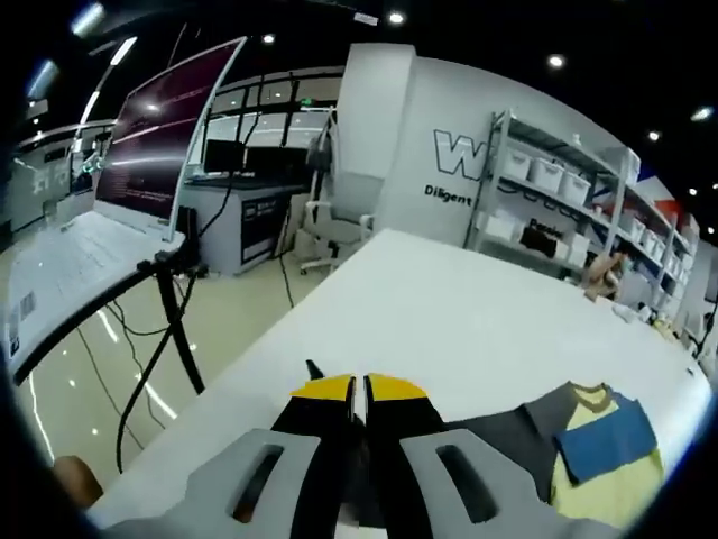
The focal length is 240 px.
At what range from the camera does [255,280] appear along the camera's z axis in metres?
1.996

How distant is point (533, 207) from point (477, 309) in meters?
2.459

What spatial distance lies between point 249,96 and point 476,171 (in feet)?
12.363

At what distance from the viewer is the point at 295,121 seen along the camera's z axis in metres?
2.928

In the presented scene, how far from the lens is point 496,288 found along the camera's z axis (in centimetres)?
60.5

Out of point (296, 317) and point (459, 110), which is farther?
point (459, 110)

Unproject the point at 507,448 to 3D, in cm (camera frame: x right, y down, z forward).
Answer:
(15.7, 19.5, 16.8)

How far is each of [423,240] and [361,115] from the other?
1848 millimetres

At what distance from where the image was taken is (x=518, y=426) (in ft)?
0.638

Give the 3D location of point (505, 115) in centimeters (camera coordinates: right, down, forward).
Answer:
(117.2, -128.1, 139.9)

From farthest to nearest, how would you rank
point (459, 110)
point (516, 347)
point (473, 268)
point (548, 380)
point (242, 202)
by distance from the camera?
1. point (459, 110)
2. point (242, 202)
3. point (473, 268)
4. point (516, 347)
5. point (548, 380)

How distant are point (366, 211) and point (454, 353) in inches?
76.10

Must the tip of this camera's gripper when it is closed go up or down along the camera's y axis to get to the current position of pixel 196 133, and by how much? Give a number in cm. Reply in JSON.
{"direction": "up", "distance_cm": 18.9}

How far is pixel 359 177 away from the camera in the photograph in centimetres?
208.5

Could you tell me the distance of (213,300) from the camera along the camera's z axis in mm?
1584

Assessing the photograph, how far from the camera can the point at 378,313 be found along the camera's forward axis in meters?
0.400

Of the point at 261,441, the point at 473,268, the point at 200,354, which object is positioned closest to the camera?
the point at 261,441

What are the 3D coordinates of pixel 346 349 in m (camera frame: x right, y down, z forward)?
(-0.024, 0.106, 0.305)

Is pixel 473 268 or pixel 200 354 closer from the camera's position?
pixel 473 268

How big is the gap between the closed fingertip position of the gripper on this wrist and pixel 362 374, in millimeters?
162

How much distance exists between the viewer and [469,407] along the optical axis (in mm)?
233

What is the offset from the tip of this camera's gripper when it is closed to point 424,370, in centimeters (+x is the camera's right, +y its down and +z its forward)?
(8.3, 8.2, 16.5)

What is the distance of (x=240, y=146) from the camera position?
2.114m

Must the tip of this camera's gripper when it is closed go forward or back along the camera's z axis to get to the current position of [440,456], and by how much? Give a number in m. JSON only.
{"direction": "back", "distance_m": 0.073}

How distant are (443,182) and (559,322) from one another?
2.168 metres

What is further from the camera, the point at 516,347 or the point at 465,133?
the point at 465,133

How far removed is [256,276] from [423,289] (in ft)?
6.230
